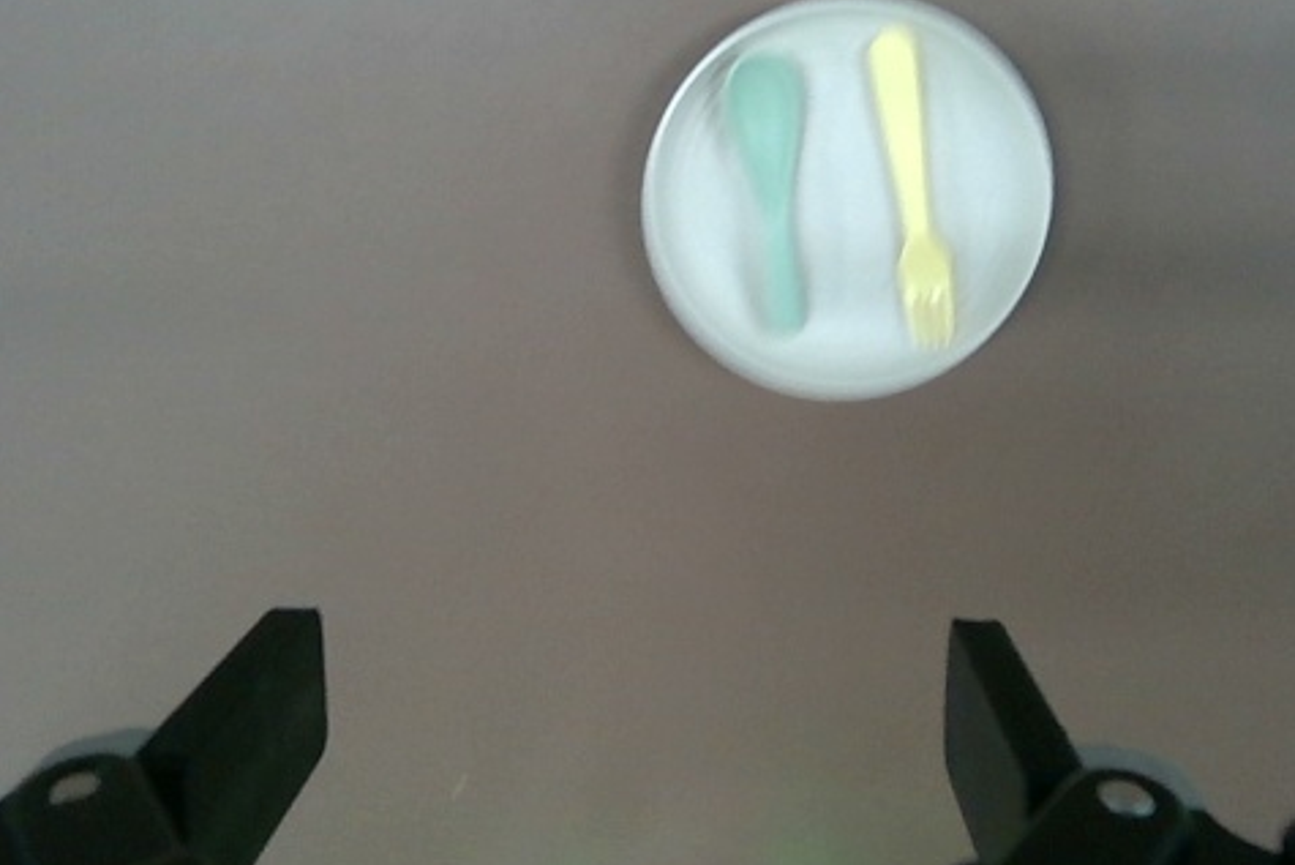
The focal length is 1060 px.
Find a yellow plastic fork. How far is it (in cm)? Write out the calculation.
Pixel: (911, 173)
Edges: (890, 29), (936, 350)
Apparent span = √((936 − 890)² + (350 − 29)²) = 324 px
Actual span ≈ 16.7 cm
Depth = focal length × actual span / apparent span = 1060 × 16.7 / 324 = 54.6 cm
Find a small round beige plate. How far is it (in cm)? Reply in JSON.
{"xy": [993, 186], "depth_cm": 53.4}
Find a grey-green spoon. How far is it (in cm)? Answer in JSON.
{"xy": [770, 186], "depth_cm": 53.5}
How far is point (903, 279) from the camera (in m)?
0.547
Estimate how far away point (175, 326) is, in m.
0.570
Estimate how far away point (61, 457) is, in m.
0.593
